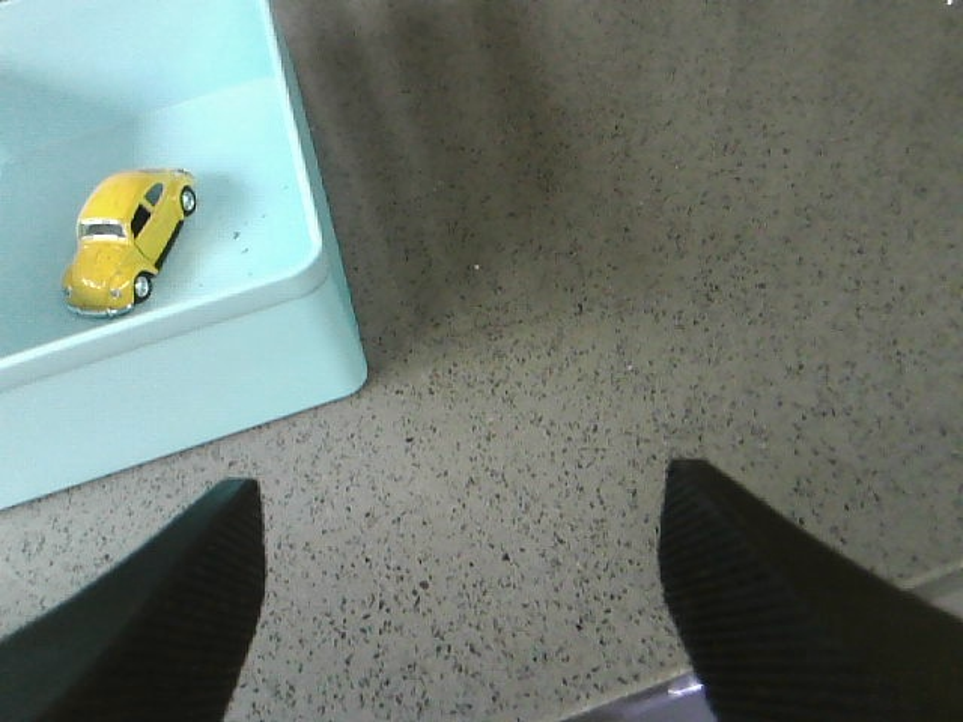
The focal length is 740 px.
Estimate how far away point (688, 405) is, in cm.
33.4
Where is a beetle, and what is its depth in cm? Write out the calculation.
Pixel: (130, 242)
Endpoints: (81, 314), (158, 171)
Span in pixels = sqrt((158 - 81)^2 + (314 - 171)^2) = 162 px
Real span ≈ 9.4 cm
Distance = focal length * real span / span in pixels = 740 * 9.4 / 162 = 42.9 cm
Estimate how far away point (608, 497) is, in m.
0.314
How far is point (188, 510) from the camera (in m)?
0.099
